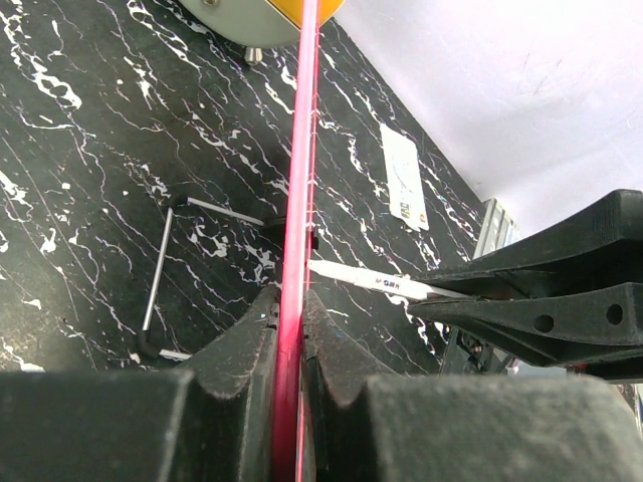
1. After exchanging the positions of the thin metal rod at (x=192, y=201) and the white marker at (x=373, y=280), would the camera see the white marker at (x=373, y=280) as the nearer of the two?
no
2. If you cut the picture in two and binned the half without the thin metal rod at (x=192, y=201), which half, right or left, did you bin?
right
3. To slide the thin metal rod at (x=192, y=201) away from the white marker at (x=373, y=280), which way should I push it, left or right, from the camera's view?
left
